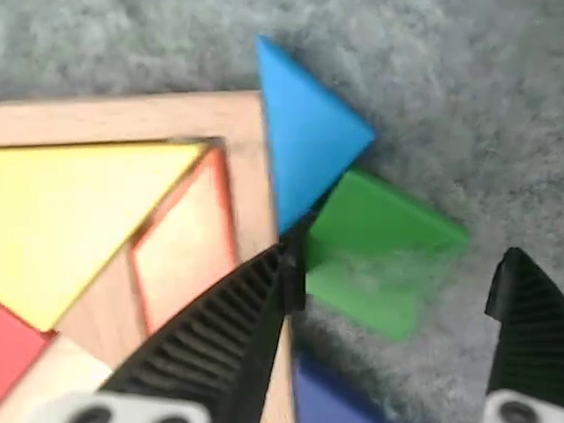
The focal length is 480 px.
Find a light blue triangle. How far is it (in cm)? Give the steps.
Position in the image: (304, 137)
Edge pixels: (267, 136), (367, 125)
Apparent size = sqrt((367 - 267)**2 + (136 - 125)**2) = 101 px
Real size ~ 2.4 cm
Depth = focal length * real size / apparent size = 480 * 2.4 / 101 = 11.4 cm
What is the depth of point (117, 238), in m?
0.124
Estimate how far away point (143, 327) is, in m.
0.132
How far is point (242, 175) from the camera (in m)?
0.118
